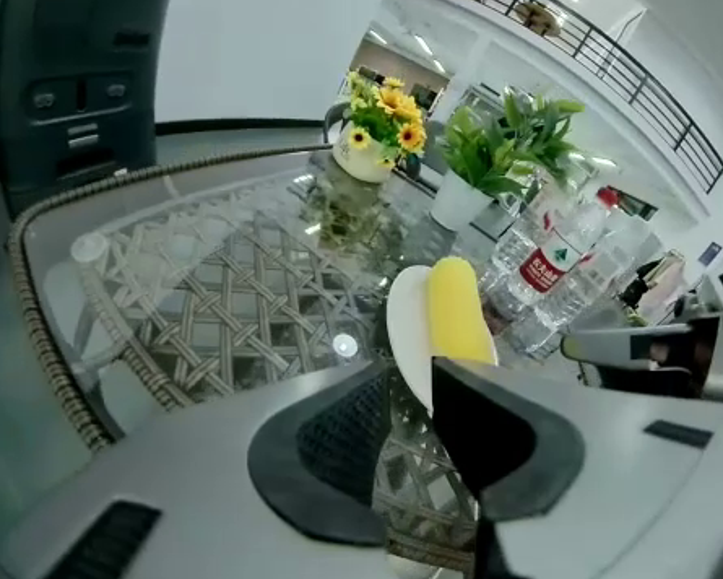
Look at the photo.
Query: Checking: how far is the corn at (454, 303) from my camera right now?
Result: About 8.7 inches
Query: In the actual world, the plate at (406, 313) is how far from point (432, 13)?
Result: About 212.5 inches
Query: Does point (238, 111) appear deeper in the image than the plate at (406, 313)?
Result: Yes
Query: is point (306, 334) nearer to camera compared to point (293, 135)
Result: Yes
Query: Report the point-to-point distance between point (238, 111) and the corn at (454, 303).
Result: About 93.2 inches
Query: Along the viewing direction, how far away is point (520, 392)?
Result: About 2.7 inches
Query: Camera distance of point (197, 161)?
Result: About 10.2 inches
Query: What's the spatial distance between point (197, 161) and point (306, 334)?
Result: About 9.9 inches
